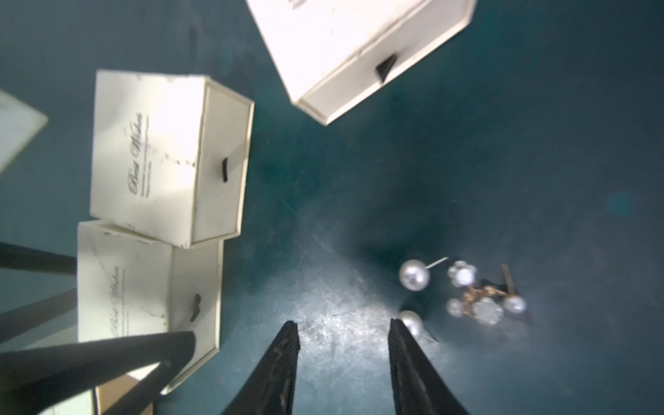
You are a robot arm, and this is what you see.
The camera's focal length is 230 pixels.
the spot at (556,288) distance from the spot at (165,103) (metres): 0.203
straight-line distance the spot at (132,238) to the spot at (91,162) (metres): 0.125
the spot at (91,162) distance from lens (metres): 0.194
